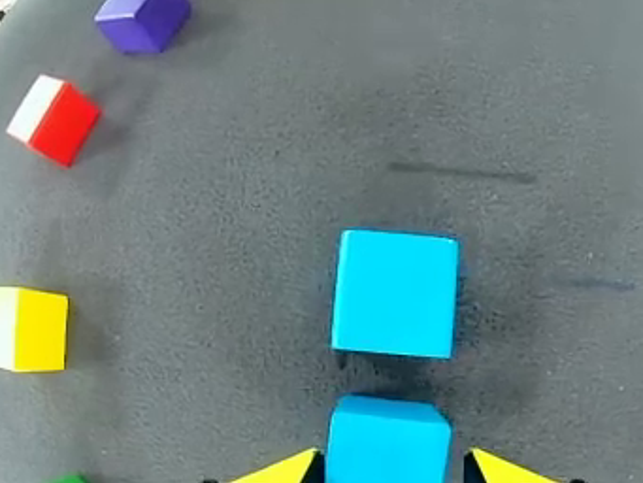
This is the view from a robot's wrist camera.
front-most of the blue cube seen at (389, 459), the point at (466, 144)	blue cube seen at (389, 459)
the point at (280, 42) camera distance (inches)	6.1
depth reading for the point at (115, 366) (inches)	5.3
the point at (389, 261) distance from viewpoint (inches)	3.8
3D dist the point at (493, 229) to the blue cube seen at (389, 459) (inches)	3.2
